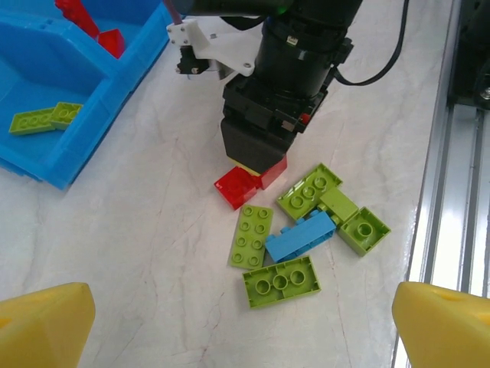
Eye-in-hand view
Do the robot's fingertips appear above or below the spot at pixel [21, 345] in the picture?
above
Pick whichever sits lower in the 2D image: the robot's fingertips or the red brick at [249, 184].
the robot's fingertips
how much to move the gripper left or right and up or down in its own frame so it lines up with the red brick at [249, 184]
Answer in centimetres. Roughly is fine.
1 cm to the right, then 6 cm down
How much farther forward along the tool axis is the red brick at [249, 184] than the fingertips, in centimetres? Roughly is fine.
~21 cm
